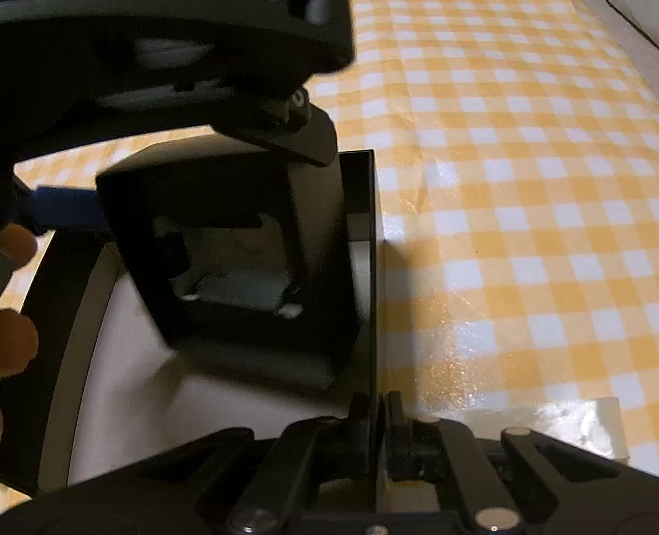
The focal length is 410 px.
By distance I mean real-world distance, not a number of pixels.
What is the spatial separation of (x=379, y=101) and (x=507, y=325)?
0.206m

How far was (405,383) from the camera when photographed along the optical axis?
0.630 feet

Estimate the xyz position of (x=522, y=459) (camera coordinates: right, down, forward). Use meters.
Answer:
(0.037, 0.038, 0.068)

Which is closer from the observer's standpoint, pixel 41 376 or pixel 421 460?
pixel 421 460

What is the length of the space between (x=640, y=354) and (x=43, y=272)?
33.9 centimetres

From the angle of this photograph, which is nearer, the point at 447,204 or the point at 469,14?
the point at 447,204

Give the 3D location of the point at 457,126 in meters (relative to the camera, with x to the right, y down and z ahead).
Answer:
(0.092, -0.107, 0.285)

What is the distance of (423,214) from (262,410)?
0.482ft

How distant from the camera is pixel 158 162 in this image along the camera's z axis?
0.137 m

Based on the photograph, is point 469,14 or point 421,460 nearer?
point 421,460

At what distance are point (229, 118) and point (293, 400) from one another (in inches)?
5.95

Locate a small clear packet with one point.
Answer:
(604, 425)

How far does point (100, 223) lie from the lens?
0.524 ft

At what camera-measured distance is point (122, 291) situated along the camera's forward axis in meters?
0.261

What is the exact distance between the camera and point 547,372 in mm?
180

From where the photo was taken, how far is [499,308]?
204 mm

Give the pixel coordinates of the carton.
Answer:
(238, 258)

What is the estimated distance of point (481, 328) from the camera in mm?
200

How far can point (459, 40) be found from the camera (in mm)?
349
